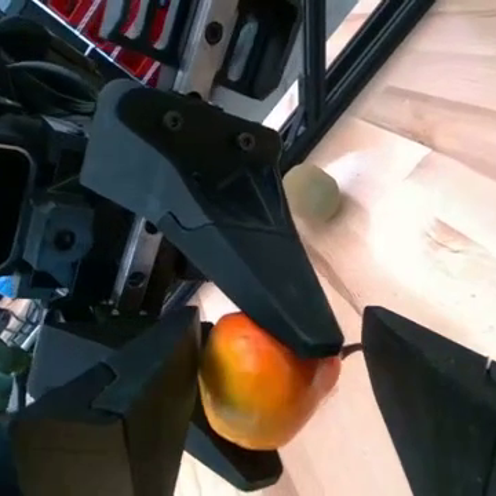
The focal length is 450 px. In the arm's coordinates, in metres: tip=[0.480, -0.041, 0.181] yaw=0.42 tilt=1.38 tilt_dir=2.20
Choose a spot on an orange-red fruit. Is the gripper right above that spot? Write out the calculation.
Orange-red fruit: at (265, 386)
Going straight down, the gripper lands at: (284, 329)
Gap right in the picture ≈ 0.000 m
Gap up in the picture ≈ -0.020 m
Picture right, in the arm's axes = (cos(yaw), sin(yaw)) = (cos(0.42), sin(0.42)) = (0.913, 0.408)
Picture up, in the arm's axes = (-sin(yaw), cos(yaw)) = (-0.408, 0.913)
Move = gap right · picture right + gap up · picture up = 0.000 · (0.913, 0.408) + (-0.020) · (-0.408, 0.913) = (0.008, -0.018) m
New position = tip + move = (0.480, -0.041) + (0.008, -0.018) = (0.488, -0.059) m
Length of the move = √(0.008² + (-0.018)²) = 0.01970 m
Lined up (within 0.02 m)? 0.01970 < 0.02, so yes
